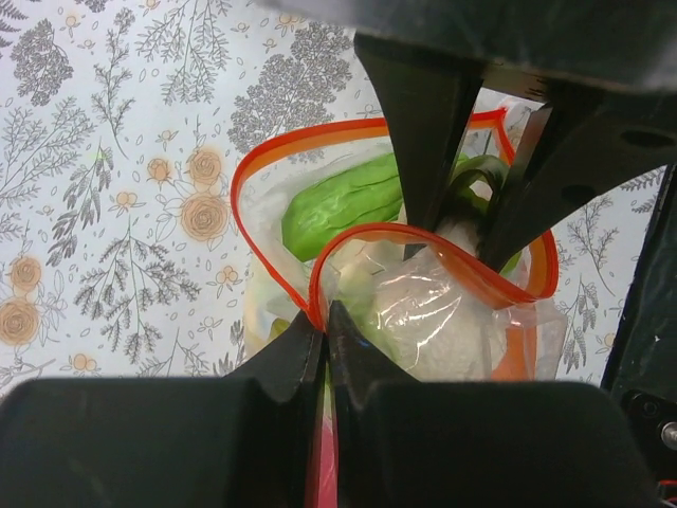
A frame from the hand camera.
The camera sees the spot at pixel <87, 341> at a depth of 339 mm.
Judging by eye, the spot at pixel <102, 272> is 342 mm from the camera.
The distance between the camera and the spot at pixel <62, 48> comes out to 354 mm.
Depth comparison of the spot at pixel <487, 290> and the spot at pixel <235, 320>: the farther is the spot at pixel <235, 320>.
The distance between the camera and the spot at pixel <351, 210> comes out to 209 mm.
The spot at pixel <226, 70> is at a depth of 344 mm.
